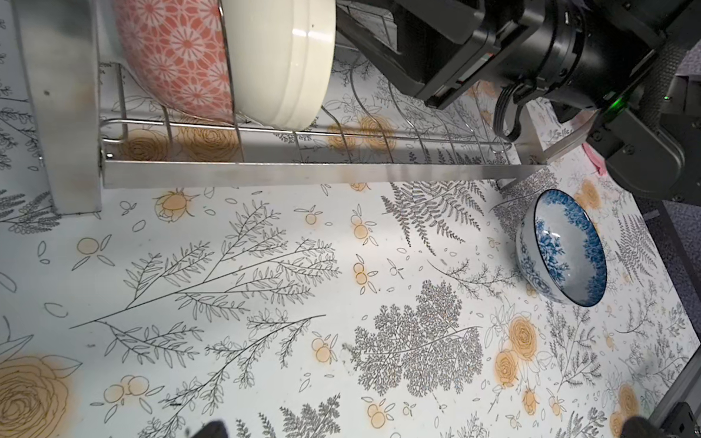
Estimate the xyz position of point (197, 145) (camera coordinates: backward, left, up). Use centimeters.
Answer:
(-29.7, 10.2, 4.8)

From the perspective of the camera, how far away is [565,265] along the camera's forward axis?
416mm

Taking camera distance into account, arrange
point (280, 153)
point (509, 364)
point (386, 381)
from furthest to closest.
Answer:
point (509, 364), point (280, 153), point (386, 381)

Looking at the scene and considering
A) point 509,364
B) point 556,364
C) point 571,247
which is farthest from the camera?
point 571,247

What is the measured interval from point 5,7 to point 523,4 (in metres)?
0.30

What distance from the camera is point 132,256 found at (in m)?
0.26

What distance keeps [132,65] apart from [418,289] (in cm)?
24.4

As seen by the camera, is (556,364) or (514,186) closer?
(556,364)

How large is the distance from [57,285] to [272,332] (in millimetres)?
115

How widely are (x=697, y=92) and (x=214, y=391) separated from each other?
0.34m

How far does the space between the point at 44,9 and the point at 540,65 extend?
213 mm

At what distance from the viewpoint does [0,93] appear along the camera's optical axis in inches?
10.16

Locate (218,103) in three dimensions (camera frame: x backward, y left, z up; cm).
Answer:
(-21.8, 6.5, 5.6)

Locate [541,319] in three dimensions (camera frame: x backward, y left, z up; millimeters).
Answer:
(-397, -205, -101)

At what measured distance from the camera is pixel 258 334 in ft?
0.90

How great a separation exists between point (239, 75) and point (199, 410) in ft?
0.57

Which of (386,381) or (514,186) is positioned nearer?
(386,381)

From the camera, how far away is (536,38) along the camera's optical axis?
7.76 inches

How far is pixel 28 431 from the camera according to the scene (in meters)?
0.22

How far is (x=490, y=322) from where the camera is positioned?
364 mm

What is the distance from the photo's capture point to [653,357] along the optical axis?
0.47 m

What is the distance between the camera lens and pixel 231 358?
26.1cm

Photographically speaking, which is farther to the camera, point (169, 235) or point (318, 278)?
point (318, 278)
